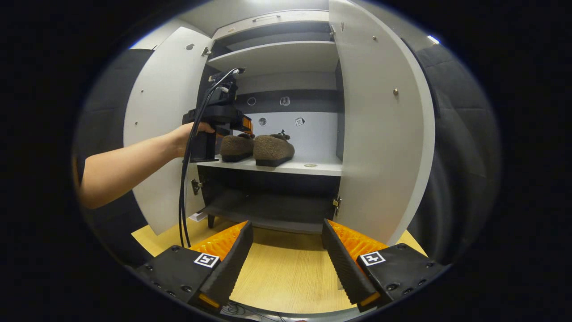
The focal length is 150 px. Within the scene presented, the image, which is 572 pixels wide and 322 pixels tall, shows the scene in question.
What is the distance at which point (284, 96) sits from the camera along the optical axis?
60.4 cm

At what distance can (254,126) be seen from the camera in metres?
0.670

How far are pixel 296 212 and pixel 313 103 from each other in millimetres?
523

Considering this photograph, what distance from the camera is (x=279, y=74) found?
1.890 ft

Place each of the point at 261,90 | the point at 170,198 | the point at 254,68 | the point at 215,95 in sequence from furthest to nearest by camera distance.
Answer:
1. the point at 261,90
2. the point at 254,68
3. the point at 170,198
4. the point at 215,95

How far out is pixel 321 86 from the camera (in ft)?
1.825

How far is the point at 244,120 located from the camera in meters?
0.343

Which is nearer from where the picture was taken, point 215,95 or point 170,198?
point 215,95

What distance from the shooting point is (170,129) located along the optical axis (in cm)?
30.3

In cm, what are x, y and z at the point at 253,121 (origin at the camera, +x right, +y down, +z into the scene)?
(-16.6, -24.2, 66.4)

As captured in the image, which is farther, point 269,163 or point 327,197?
point 327,197

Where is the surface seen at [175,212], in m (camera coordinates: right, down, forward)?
(-0.352, 0.170, 0.324)

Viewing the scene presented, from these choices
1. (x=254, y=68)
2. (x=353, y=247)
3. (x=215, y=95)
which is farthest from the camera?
(x=254, y=68)

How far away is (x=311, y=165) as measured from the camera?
40.8 centimetres

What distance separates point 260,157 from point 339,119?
37.1 centimetres

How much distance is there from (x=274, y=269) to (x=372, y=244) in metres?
0.385

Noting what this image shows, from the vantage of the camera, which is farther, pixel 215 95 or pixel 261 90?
pixel 261 90

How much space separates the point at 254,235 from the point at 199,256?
0.501 meters

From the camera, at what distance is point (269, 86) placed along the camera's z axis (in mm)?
603

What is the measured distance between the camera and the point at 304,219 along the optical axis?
432mm

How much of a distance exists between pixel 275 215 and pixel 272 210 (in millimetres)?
30

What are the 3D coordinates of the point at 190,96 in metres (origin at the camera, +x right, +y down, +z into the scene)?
(-0.328, -0.264, 0.349)

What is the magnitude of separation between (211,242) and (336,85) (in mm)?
713
